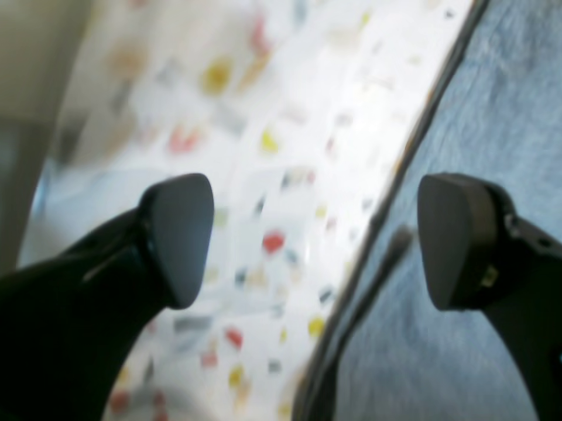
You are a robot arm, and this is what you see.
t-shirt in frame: Yes
